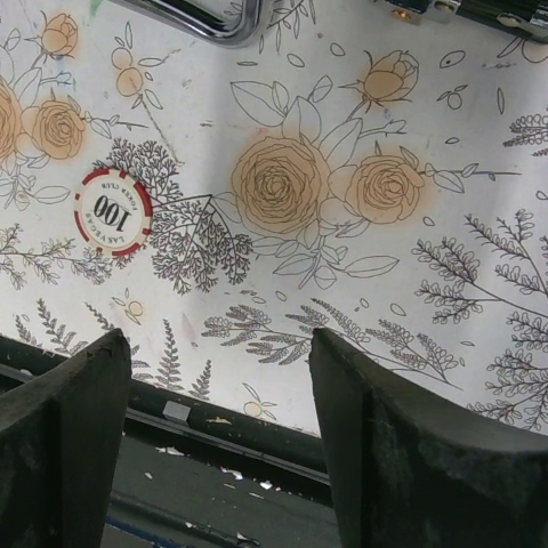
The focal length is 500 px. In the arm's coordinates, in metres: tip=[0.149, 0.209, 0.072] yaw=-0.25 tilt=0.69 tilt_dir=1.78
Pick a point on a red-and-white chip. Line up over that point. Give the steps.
Red-and-white chip: at (112, 206)
Where the gripper would land: (277, 282)
Offset right in the image ≈ -0.076 m
Offset up in the image ≈ 0.030 m
Image right, in the arm's axes = (cos(yaw), sin(yaw)) = (cos(-0.25), sin(-0.25)) = (0.969, -0.247)
Image up, in the arm's axes = (-sin(yaw), cos(yaw)) = (0.247, 0.969)
Move = offset right × image right + offset up × image up = -0.076 × (0.969, -0.247) + 0.030 × (0.247, 0.969) = (-0.066, 0.048) m
New position = tip + move = (0.149, 0.209) + (-0.066, 0.048) = (0.083, 0.257) m
Distance to move = √((-0.066)² + 0.048²) = 0.082 m
Already lined up (within 0.02 m)? 0.082 ≥ 0.02, so no
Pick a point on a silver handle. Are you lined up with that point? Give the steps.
Silver handle: at (202, 31)
Where the gripper would land: (277, 282)
Offset right in the image ≈ -0.029 m
Offset up in the image ≈ 0.099 m
Image right, in the arm's axes = (cos(yaw), sin(yaw)) = (cos(-0.25), sin(-0.25)) = (0.969, -0.247)
Image up, in the arm's axes = (-sin(yaw), cos(yaw)) = (0.247, 0.969)
Move = offset right × image right + offset up × image up = -0.029 × (0.969, -0.247) + 0.099 × (0.247, 0.969) = (-0.004, 0.103) m
New position = tip + move = (0.149, 0.209) + (-0.004, 0.103) = (0.145, 0.312) m
Distance to move = √((-0.004)² + 0.103²) = 0.103 m
Lined up (within 0.02 m)? 0.103 ≥ 0.02, so no
